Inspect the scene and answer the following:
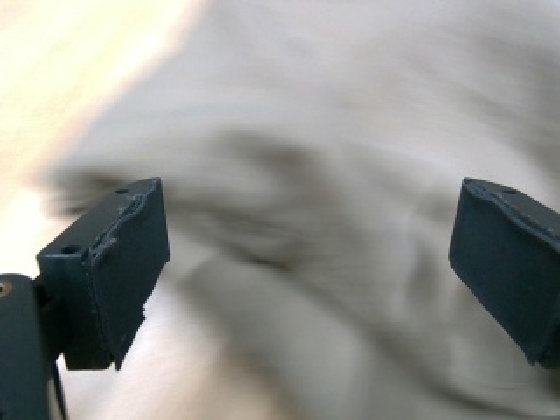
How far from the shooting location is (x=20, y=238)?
0.477ft

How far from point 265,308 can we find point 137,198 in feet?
0.206

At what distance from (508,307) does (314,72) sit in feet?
0.449

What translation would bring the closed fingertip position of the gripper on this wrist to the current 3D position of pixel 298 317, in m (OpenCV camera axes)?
(-0.005, 0.031, 0.018)

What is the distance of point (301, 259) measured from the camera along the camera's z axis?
133 mm

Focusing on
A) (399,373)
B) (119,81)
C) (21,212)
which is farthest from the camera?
(119,81)

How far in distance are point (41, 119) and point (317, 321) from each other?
0.494 feet

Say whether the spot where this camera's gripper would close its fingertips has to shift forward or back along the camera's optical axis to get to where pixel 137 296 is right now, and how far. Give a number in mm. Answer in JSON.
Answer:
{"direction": "back", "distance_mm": 27}

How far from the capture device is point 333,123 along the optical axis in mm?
165

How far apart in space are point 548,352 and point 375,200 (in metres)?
0.086

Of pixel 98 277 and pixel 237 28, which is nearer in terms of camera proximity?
pixel 98 277

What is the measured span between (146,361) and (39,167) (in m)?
0.096

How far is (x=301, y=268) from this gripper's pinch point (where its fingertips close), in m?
0.024

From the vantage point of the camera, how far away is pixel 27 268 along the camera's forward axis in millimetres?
140

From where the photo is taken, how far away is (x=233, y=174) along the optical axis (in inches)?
6.07

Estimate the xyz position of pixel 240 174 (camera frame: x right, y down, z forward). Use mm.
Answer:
(-16, -15, 154)

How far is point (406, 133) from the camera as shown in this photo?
0.163m

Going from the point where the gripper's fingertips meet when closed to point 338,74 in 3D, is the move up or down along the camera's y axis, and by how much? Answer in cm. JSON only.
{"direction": "up", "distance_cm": 7.1}

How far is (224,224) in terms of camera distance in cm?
14.1

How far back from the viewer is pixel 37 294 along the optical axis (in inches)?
2.69

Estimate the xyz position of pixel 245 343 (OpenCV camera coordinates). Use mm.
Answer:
(-11, 45, 127)

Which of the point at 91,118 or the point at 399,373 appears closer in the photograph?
the point at 399,373

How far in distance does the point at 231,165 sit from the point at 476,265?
0.100 meters

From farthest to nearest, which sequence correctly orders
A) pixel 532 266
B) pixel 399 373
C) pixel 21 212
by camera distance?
pixel 21 212, pixel 399 373, pixel 532 266

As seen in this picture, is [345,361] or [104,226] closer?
[104,226]

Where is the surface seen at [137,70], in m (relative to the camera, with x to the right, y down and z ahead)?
(-0.069, -0.067, 0.183)

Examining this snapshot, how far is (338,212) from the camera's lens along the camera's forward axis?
0.471 ft
